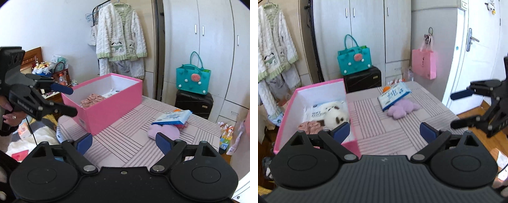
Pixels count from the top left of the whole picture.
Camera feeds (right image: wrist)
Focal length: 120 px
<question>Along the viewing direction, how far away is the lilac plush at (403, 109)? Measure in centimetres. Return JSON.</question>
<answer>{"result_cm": 39.5}</answer>
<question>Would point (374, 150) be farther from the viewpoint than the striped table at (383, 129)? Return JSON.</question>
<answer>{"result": false}</answer>
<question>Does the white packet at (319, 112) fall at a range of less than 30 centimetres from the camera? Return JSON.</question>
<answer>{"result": false}</answer>
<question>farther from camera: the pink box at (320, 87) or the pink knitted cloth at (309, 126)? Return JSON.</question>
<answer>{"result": "pink box"}</answer>
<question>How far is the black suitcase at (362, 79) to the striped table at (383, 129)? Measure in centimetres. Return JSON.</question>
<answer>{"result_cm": 74.7}</answer>
